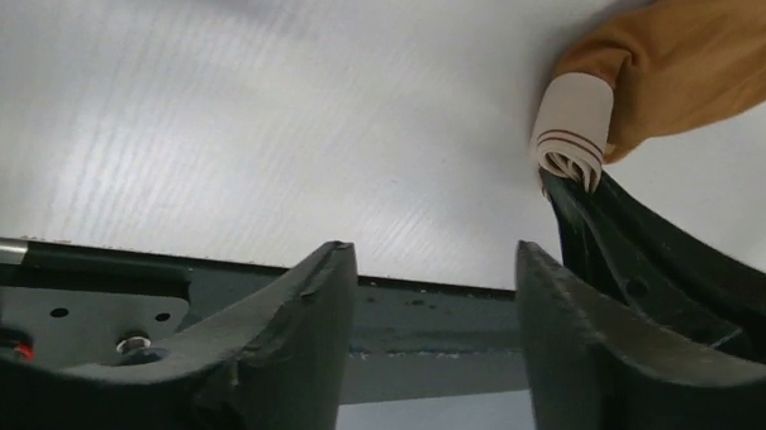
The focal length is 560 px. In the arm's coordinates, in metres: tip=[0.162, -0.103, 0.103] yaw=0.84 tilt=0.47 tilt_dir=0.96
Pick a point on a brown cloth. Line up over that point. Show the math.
Brown cloth: at (765, 17)
Where the gripper would land: (336, 66)
Error right in the picture ~ 0.201 m
Error up in the picture ~ -0.021 m (measured in the arm's xy plane; from this camera angle, the point appears above the landing spot)
Picture right, in the arm's axes = (cos(yaw), sin(yaw)) = (cos(0.84), sin(0.84)) = (0.667, 0.745)
Picture up, in the arm's axes = (-sin(yaw), cos(yaw)) = (-0.745, 0.667)
Move = error right * picture right + error up * picture up = 0.201 * (0.667, 0.745) + (-0.021) * (-0.745, 0.667) = (0.150, 0.136) m
Target = tip + move = (0.162, -0.103) + (0.150, 0.136) = (0.312, 0.033) m
Length of the move = sqrt(0.150**2 + 0.136**2) = 0.202 m
Lined up before moving (within 0.02 m)? 0.202 >= 0.02, so no
